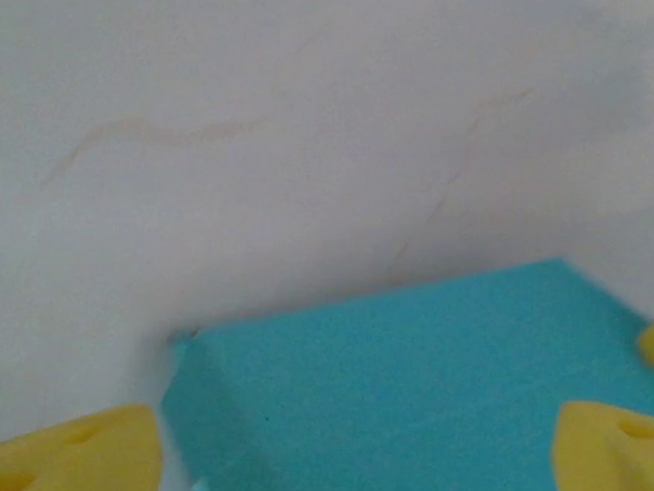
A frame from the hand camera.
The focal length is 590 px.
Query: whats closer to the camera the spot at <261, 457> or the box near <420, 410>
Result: That's the spot at <261, 457>.
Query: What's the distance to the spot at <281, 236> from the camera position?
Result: 26.5cm, roughly.
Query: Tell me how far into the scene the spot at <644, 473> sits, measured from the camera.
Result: 6.7cm from the camera.
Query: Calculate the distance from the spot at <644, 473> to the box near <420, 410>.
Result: Looks like 12.5cm.
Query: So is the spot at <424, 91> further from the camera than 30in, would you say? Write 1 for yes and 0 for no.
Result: 0
